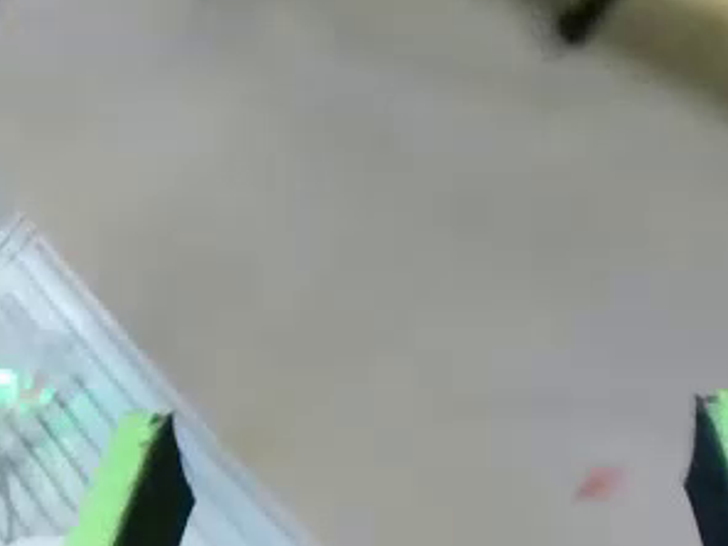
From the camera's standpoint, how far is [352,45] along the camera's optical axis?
722mm

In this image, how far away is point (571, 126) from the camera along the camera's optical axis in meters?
0.624

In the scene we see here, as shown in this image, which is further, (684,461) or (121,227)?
(121,227)

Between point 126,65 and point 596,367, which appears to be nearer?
point 596,367

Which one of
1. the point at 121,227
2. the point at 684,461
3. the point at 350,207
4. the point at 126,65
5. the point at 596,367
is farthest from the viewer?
the point at 126,65

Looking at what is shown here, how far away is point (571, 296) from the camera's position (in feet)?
1.908

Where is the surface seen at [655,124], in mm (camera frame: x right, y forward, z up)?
(207, 601, 103)

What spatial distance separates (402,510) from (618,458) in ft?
0.473

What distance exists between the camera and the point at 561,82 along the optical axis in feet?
2.098

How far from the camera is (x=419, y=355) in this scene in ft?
1.991

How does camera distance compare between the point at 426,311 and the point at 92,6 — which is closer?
the point at 426,311

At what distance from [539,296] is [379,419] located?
13.6 centimetres

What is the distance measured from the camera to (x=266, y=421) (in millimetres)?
631

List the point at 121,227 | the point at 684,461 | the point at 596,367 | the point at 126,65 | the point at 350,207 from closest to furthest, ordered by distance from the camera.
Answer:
the point at 684,461 < the point at 596,367 < the point at 350,207 < the point at 121,227 < the point at 126,65

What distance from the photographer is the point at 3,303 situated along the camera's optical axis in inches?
36.40

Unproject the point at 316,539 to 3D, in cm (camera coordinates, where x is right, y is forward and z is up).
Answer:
(-3.4, 58.7, -18.2)

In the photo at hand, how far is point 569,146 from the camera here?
620 mm

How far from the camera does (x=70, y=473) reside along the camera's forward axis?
0.850 meters

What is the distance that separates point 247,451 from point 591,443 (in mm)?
242

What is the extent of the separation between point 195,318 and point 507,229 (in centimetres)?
24.9

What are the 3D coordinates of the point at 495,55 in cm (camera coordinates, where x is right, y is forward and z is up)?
(10.2, 66.8, 16.8)

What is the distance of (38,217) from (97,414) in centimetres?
21.1

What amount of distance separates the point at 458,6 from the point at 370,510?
0.400m
